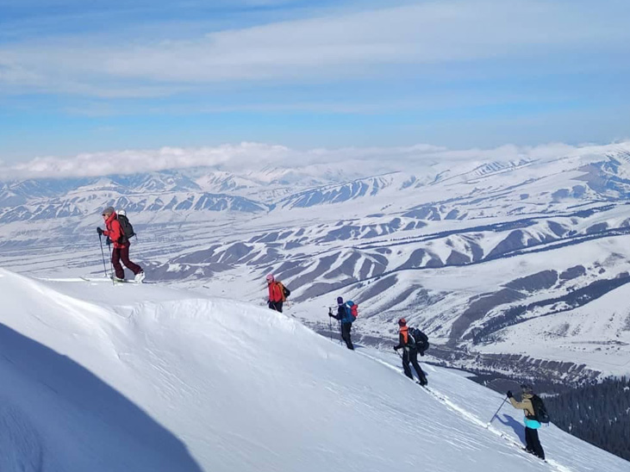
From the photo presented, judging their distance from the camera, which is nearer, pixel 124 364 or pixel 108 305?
pixel 124 364

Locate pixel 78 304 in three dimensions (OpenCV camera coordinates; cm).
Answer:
(-701, 204, 1678)

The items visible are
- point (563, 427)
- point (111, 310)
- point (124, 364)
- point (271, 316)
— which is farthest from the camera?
point (563, 427)

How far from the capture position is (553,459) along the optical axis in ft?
56.3

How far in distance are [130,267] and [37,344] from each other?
23.8ft

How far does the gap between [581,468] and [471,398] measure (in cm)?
581

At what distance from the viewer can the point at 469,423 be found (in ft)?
60.6

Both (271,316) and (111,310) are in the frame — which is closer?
(111,310)

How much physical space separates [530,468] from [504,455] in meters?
0.75

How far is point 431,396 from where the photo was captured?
67.3ft

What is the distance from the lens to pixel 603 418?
7325cm

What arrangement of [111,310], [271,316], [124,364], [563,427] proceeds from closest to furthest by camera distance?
[124,364]
[111,310]
[271,316]
[563,427]

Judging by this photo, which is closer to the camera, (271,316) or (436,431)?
(436,431)

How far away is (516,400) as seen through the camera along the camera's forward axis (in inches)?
676

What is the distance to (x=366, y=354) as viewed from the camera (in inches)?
1009

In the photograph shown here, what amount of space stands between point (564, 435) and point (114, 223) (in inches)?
741

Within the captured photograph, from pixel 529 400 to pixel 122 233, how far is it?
14266mm

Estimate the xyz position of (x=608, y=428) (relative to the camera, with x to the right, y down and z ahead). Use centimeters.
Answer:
(3466, 2280, 6742)

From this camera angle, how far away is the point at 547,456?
1743 cm

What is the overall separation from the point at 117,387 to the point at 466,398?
14426 millimetres

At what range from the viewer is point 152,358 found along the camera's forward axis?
49.3 feet

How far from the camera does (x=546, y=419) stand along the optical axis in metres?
17.0

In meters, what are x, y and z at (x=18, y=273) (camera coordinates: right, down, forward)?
(-9.89, 1.25, 18.84)
